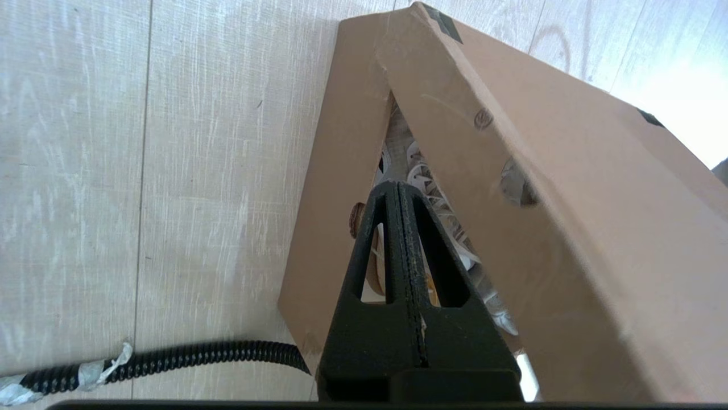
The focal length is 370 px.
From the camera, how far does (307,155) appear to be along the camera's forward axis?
0.289 metres
